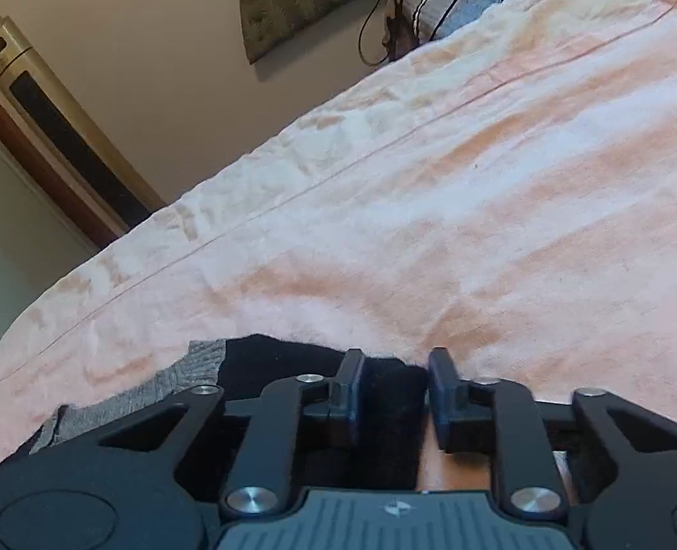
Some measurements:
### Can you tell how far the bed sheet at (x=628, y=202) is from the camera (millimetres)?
about 141 millimetres

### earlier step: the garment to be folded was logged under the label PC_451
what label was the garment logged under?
PC_451

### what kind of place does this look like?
it looks like a bedroom, with the camera right over a bed.

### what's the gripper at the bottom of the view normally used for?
it's used for grabbing and holding things so they can be moved.

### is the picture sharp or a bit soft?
it's a bit soft and grainy, without much fine detail.

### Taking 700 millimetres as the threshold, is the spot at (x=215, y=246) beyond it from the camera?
nope

